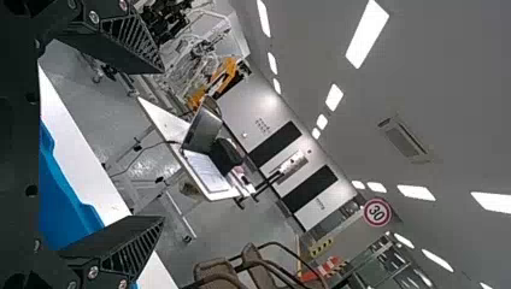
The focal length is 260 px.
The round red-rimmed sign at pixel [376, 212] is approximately 474 mm in width.
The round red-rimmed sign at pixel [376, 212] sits 4528 mm from the camera.
